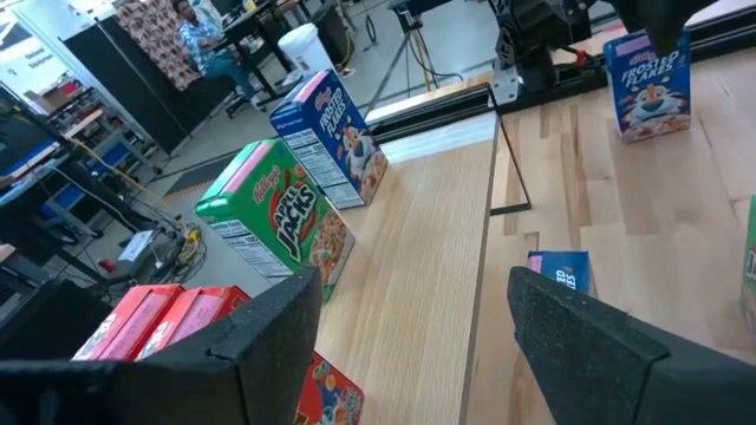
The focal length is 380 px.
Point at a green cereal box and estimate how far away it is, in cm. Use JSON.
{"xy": [264, 207], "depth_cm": 27.5}
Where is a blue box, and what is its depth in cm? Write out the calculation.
Position in the image: (315, 118)
Opposite edges: (297, 88), (368, 203)
Apparent span = √((368 − 297)² + (203 − 88)²) = 135 px
Actual span ≈ 12.8 cm
Distance from the camera = focal length × actual span / apparent span = 380 × 12.8 / 135 = 36.0 cm
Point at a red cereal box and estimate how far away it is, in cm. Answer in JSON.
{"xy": [332, 397], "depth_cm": 21.5}
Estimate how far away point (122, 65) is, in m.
4.461
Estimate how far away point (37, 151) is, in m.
2.559
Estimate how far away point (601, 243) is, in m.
0.397
